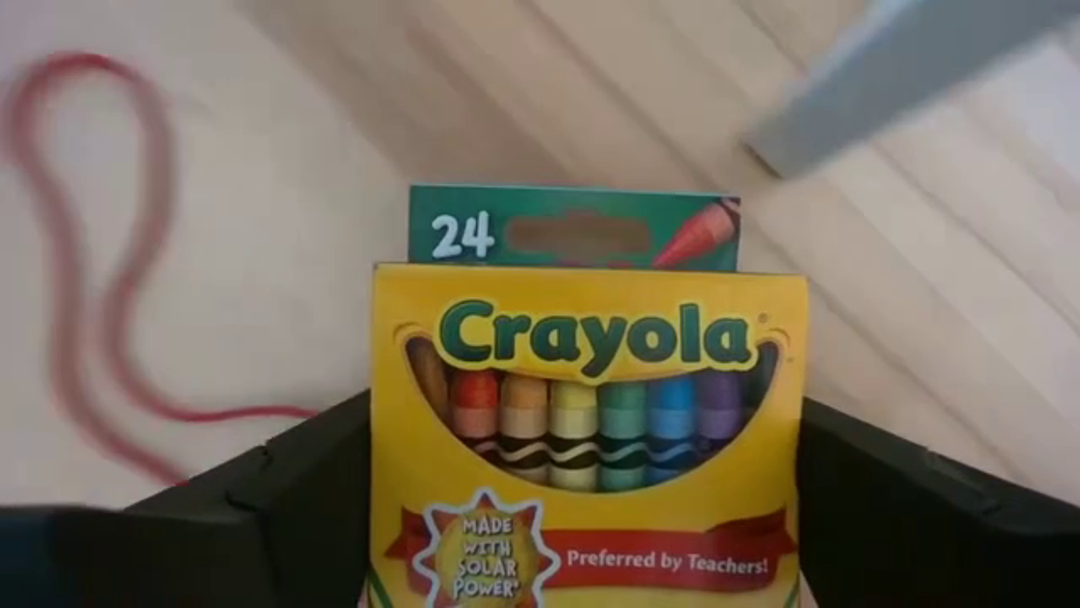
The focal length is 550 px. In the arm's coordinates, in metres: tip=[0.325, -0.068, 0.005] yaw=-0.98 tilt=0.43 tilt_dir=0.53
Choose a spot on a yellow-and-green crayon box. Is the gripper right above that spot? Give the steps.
Yellow-and-green crayon box: at (518, 352)
Going straight down, the gripper lands at: (588, 399)
Offset right in the picture ≈ -0.013 m
Offset up in the picture ≈ 0.010 m
Picture right, in the arm's axes = (cos(yaw), sin(yaw)) = (cos(-0.98), sin(-0.98)) = (0.557, -0.830)
Picture up, in the arm's axes = (-sin(yaw), cos(yaw)) = (0.830, 0.557)
Move = offset right × picture right + offset up × picture up = -0.013 × (0.557, -0.830) + 0.010 × (0.830, 0.557) = (0.001, 0.016) m
Goal = tip + move = (0.325, -0.068) + (0.001, 0.016) = (0.326, -0.052) m
Length of the move = √(0.001² + 0.016²) = 0.016 m
Lined up (within 0.02 m)? 0.016 < 0.02, so yes
